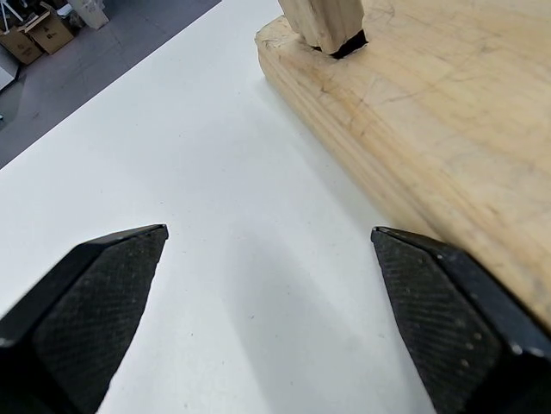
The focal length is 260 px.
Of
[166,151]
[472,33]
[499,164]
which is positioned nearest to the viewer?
[499,164]

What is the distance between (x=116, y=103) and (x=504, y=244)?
11.18 inches

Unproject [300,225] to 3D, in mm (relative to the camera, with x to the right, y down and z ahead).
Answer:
(11, 2, 114)

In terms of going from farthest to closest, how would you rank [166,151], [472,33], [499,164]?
[166,151] → [472,33] → [499,164]

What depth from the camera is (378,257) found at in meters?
0.09

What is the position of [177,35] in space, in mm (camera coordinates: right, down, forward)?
(-97, -184, 260)

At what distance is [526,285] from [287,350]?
0.07m

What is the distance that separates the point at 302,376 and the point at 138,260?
6.5cm

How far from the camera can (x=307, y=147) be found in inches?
5.24

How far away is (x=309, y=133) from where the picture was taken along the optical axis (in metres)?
0.14

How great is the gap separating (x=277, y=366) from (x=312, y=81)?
117mm

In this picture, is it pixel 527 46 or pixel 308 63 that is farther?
pixel 308 63

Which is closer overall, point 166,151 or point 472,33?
point 472,33

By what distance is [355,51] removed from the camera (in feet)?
0.38

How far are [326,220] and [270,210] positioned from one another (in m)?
0.03

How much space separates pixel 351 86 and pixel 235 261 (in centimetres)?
8.8

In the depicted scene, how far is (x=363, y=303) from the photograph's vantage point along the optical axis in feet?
0.30

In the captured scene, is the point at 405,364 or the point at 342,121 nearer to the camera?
the point at 405,364

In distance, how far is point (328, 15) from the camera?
103 mm

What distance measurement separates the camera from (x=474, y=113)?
3.26 inches

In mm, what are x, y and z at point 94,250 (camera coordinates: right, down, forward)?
(-44, 7, 64)

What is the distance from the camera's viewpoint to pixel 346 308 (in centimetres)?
9.2

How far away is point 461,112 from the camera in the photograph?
0.277 feet
